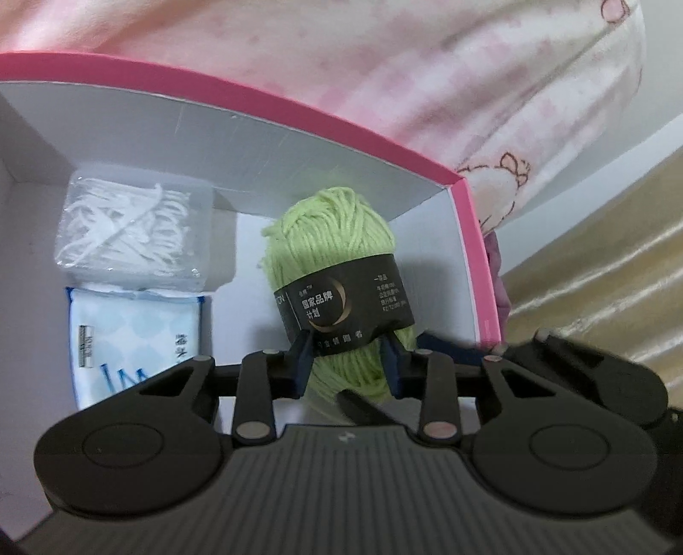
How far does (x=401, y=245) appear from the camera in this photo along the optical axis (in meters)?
0.226

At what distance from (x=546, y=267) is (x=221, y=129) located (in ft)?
2.054

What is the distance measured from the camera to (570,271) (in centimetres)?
49.2

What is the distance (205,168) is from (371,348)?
12.9 cm

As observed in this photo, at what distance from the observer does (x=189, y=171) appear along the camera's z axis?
6.12 inches

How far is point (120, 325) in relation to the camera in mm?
131

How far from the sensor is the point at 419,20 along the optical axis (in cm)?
12.9

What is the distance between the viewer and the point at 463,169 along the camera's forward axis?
21.8 cm

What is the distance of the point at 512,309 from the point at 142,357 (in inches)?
24.32

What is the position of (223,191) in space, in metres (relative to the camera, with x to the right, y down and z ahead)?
(-0.073, -0.044, 0.179)

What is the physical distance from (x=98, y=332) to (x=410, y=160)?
19.0 centimetres

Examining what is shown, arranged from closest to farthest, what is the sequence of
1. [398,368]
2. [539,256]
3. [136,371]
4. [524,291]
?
[398,368] → [136,371] → [524,291] → [539,256]

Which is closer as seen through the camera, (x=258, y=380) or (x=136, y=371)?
(x=258, y=380)

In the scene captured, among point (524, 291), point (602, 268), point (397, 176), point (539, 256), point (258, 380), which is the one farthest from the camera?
point (539, 256)

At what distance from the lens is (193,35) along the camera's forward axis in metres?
0.108

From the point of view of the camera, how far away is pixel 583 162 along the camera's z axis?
0.552 meters

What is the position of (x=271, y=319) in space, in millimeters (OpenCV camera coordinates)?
(-47, 36, 199)

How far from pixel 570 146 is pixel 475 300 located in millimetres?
189

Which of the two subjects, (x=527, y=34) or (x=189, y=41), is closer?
(x=189, y=41)

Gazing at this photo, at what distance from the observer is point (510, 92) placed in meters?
0.169

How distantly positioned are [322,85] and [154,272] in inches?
5.24

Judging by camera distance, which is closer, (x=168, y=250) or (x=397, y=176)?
(x=168, y=250)

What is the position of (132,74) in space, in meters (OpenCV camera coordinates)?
(-0.084, -0.074, 0.087)
